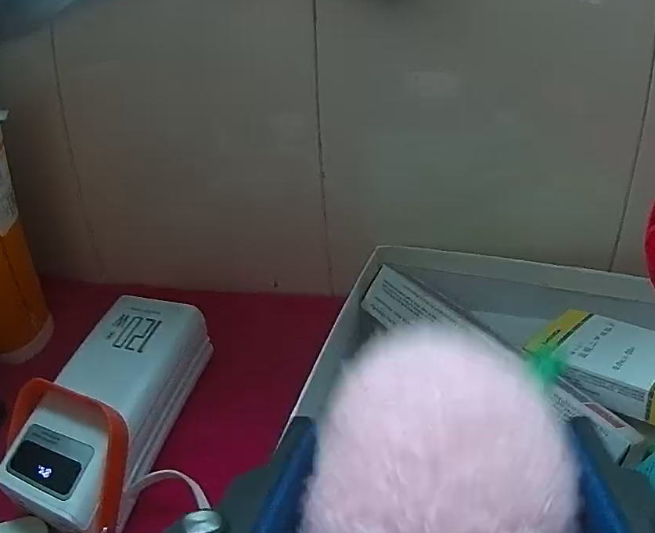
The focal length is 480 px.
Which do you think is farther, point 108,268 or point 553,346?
point 108,268

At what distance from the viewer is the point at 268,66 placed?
0.268 meters

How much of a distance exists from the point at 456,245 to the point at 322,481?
23.8 cm

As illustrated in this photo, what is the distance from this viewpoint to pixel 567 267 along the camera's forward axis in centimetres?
28.1

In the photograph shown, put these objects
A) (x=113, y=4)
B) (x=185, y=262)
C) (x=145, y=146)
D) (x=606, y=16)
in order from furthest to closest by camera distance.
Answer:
(x=185, y=262) → (x=145, y=146) → (x=113, y=4) → (x=606, y=16)

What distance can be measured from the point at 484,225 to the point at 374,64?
0.123 m

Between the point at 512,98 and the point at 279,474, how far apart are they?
0.784 ft

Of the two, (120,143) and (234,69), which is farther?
(120,143)

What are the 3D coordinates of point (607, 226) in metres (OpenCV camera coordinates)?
(0.181, -0.029, 0.276)

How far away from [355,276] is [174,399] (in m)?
0.150

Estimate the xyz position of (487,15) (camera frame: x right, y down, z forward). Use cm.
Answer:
(8.0, -14.0, 22.8)

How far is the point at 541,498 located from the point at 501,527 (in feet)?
0.035

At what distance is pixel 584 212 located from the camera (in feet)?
0.903

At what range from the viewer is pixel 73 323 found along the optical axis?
344 mm

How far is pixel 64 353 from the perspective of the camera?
31.6 centimetres

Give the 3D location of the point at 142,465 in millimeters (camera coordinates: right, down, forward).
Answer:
(-99, 96, 218)

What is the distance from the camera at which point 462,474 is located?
83 mm

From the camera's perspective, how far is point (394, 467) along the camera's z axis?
88mm

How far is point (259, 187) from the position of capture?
0.312 meters

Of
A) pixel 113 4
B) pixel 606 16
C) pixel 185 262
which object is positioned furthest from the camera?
pixel 185 262

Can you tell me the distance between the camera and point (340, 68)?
0.858 ft

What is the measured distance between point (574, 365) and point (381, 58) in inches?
7.84

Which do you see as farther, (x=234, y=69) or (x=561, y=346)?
(x=234, y=69)
